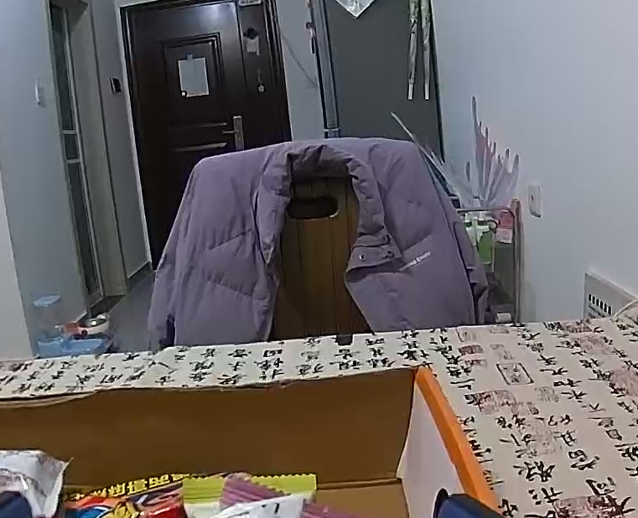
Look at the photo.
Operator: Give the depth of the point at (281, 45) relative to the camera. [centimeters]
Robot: 447.5 centimeters
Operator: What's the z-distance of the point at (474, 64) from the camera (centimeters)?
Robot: 224.7 centimeters
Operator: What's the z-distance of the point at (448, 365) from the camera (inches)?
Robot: 20.2 inches
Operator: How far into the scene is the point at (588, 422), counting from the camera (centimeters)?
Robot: 38.8 centimeters
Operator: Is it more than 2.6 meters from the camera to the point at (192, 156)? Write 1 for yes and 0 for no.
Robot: 1
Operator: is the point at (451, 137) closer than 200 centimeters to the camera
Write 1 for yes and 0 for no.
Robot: 0
